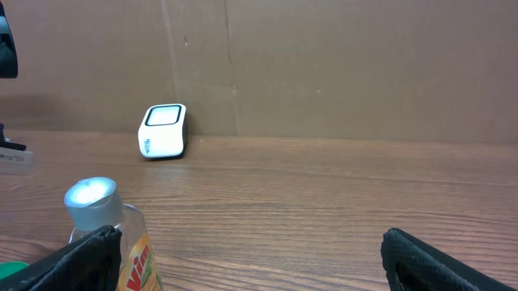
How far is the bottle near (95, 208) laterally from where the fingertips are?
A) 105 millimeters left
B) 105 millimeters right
A
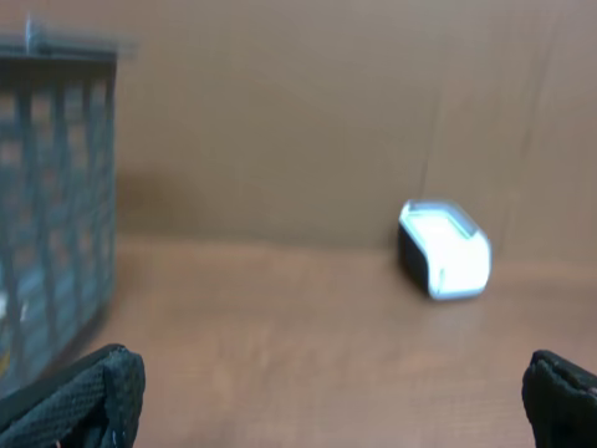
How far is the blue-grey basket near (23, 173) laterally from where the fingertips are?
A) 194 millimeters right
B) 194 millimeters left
B
